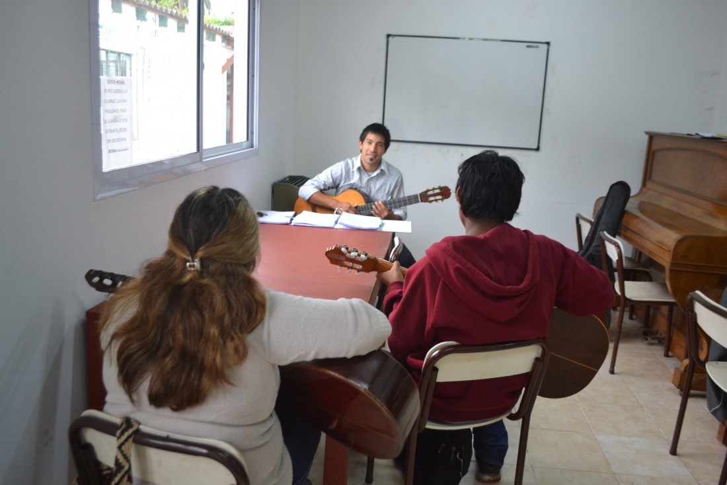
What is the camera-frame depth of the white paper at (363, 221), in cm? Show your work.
Edges: (339, 218), (380, 225)
True span across the line of sight: about 22.6 cm
Apparent span = sqrt((380 - 339)^2 + (225 - 218)^2) = 42 px
Focal length: about 610 px
Distance = focal length * true span / apparent span = 610 * 22.6 / 42 = 328.2 cm
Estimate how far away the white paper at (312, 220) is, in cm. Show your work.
Edges: (294, 217), (337, 221)
True span across the line of sight: about 23.5 cm
Apparent span = sqrt((337 - 294)^2 + (221 - 217)^2) = 43 px
Distance = focal length * true span / apparent span = 610 * 23.5 / 43 = 333.4 cm
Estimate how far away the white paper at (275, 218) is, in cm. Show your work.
Edges: (256, 215), (294, 216)
True span across the line of sight: about 20.3 cm
Apparent span = sqrt((294 - 256)^2 + (216 - 215)^2) = 38 px
Distance = focal length * true span / apparent span = 610 * 20.3 / 38 = 325.9 cm
